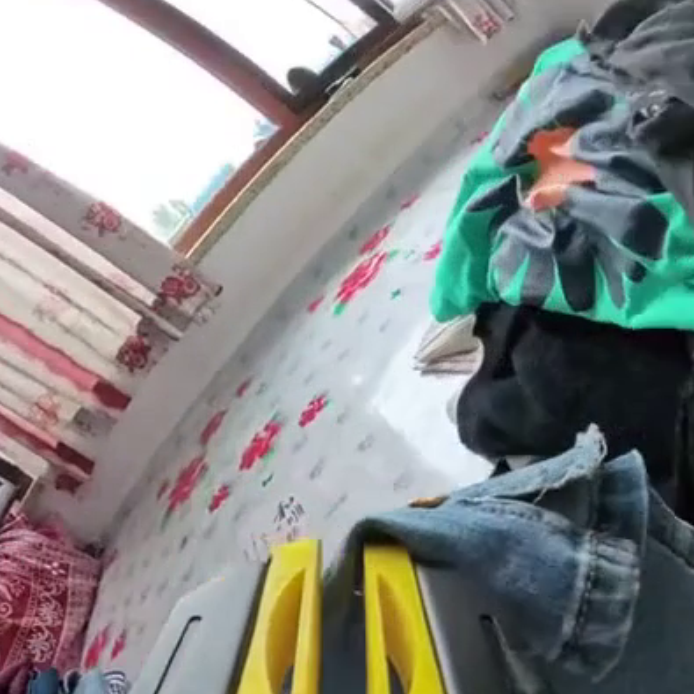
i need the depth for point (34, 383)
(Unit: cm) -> Roughly 148.3cm.
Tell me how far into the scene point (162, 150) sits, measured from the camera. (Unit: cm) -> Estimated at 180.7cm.
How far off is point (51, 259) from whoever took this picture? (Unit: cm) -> 144.4cm.
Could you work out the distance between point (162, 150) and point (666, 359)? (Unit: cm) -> Best guess: 188.8cm.
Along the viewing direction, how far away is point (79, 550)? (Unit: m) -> 1.597m from the camera.
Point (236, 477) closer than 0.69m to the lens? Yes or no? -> No
